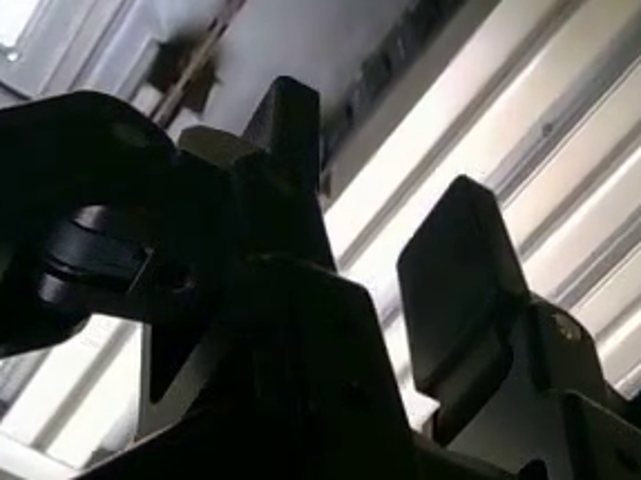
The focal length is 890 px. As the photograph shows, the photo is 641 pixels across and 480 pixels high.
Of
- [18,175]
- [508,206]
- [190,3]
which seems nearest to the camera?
[18,175]

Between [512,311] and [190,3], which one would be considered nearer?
[512,311]

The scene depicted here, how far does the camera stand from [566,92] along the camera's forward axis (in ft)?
0.74

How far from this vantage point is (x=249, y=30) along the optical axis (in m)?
0.21

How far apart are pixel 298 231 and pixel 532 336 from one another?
0.03 m

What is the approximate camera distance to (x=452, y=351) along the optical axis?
0.411 feet

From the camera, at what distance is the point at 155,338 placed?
0.11m

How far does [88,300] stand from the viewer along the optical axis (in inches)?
3.97

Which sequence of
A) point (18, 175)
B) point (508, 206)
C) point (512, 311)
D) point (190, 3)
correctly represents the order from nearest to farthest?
point (18, 175)
point (512, 311)
point (190, 3)
point (508, 206)

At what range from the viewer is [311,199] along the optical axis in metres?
0.12

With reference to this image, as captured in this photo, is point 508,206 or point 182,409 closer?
point 182,409

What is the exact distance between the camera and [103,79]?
214mm

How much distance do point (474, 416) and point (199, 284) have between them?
0.135ft

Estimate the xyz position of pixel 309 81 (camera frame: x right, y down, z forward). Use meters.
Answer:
(-0.003, -0.039, 0.213)

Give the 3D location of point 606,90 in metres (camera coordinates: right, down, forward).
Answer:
(0.074, -0.039, 0.224)

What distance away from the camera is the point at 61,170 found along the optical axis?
3.76 inches

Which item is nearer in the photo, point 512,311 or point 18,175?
point 18,175

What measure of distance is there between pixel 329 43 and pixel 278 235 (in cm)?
11.2

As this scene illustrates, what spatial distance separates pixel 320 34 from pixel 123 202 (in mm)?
120

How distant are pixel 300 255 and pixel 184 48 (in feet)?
0.39

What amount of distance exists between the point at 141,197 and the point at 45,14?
0.12 m

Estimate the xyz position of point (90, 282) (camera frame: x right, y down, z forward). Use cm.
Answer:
(-2.6, 0.5, 10.0)

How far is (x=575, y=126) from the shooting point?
230 mm
